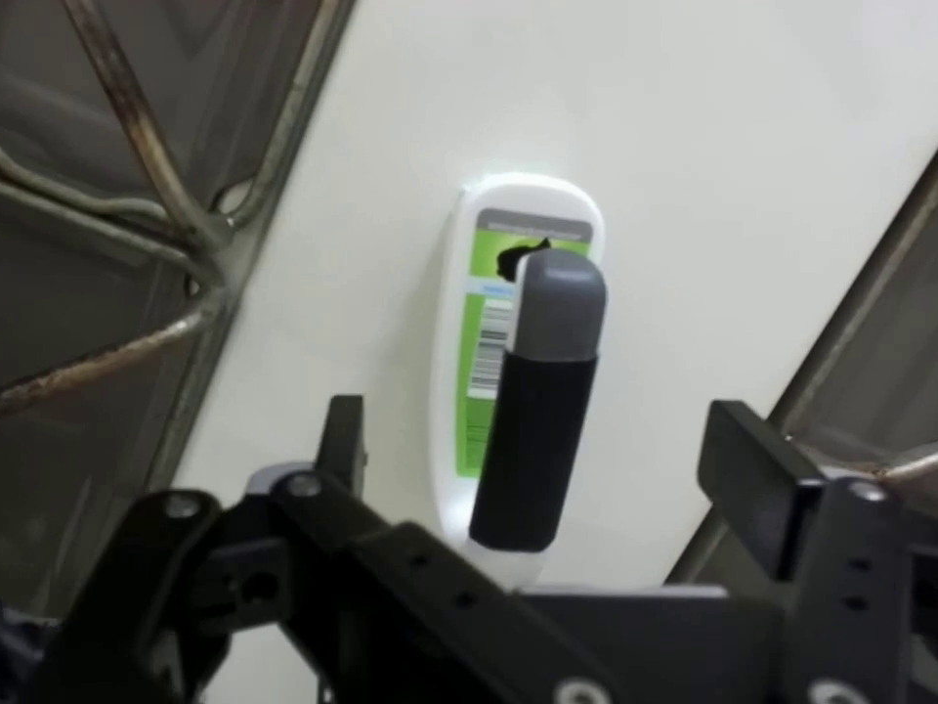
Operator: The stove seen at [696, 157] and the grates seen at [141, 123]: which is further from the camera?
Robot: stove
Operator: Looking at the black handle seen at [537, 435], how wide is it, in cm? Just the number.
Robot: 1.9
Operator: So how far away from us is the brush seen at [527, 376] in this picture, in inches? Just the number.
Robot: 5.8
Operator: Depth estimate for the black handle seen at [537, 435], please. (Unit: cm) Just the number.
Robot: 15.0
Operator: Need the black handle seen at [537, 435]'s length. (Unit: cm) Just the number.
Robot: 6.6
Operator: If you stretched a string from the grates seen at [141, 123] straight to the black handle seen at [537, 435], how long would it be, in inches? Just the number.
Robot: 4.3
